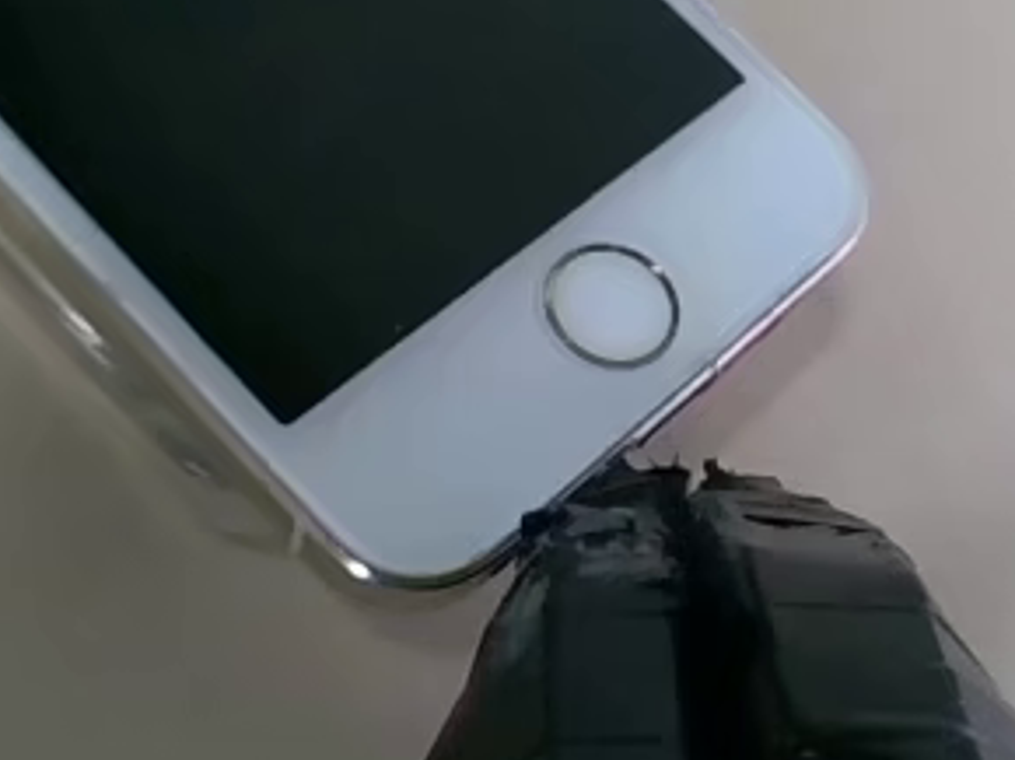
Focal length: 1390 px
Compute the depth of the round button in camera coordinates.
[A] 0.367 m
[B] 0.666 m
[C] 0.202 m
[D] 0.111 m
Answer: [D]
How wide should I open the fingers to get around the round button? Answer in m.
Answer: 0.011 m
